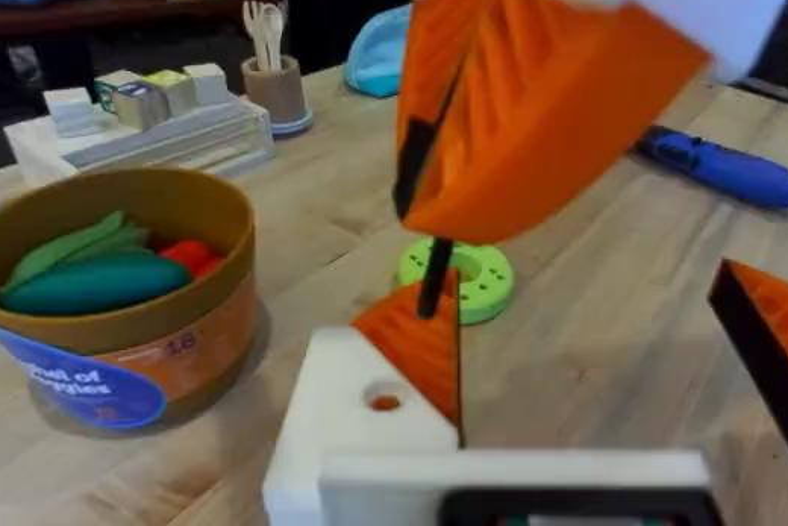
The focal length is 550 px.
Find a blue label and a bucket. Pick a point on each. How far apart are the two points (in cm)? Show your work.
Blue label: pixel (105, 394), depth ≈ 27.7 cm
Bucket: pixel (135, 364), depth ≈ 26.7 cm
Offset across the image ≈ 2.7 cm
Depth offset = 27.7 - 26.7 = 1.0 cm
Straight-line distance = sqrt(offset across the image^2 + depth offset^2) = sqrt(2.7^2 + 1.0^2) = 2.9 cm
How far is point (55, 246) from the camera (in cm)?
30.4
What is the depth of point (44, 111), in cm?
243.5
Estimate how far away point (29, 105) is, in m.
2.459
